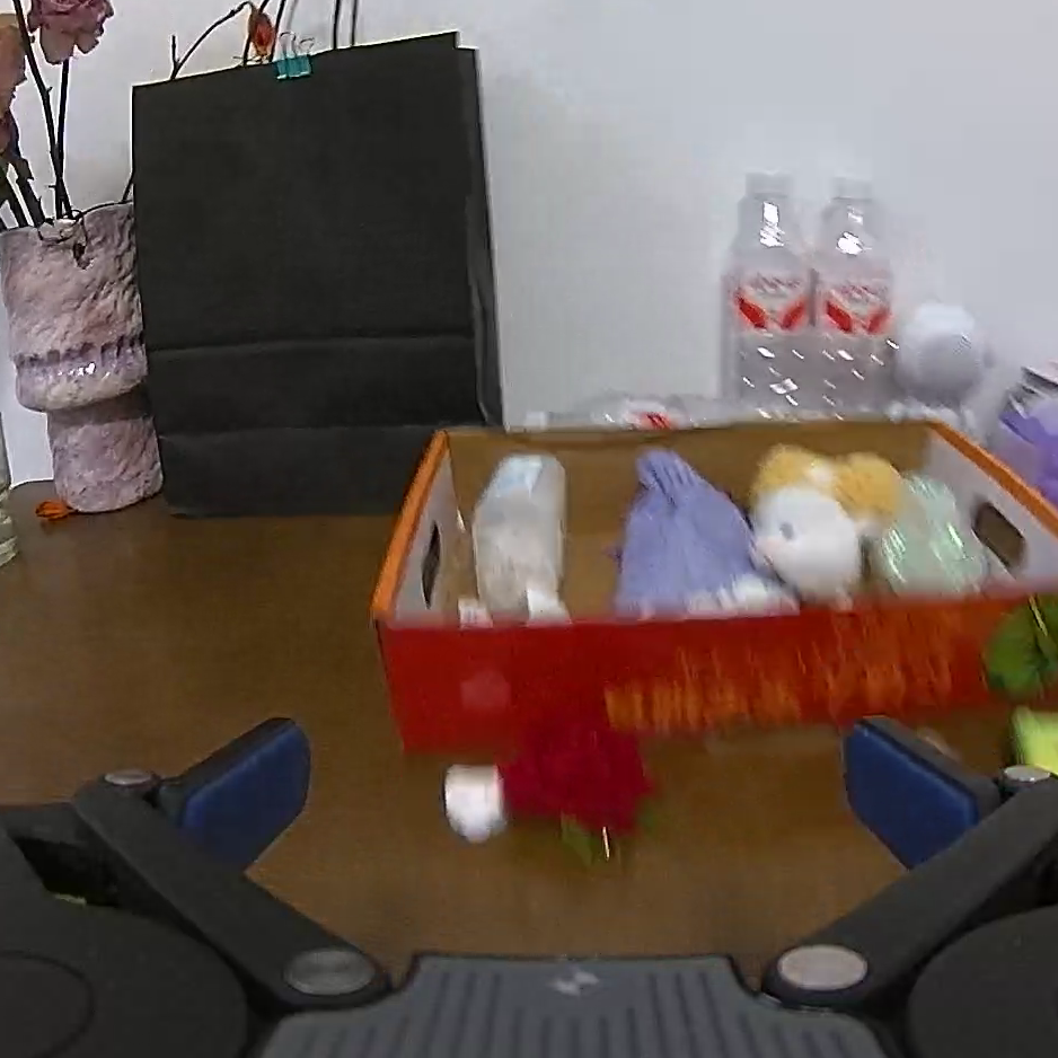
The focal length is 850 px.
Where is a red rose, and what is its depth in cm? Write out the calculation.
Pixel: (580, 773)
Edges: (512, 759), (651, 787)
Span in pixels = √((651 − 512)² + (787 − 759)²) = 142 px
True span ≈ 5.3 cm
Distance = focal length × true span ÷ span in pixels = 850 × 5.3 ÷ 142 = 31.7 cm
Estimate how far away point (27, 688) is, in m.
0.389
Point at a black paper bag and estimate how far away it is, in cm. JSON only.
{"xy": [316, 279], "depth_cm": 53.1}
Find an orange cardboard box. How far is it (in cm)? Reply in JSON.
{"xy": [467, 686], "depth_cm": 33.1}
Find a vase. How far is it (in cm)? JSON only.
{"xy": [65, 273], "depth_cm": 52.0}
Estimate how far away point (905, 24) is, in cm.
54.8
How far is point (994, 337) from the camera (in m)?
0.654
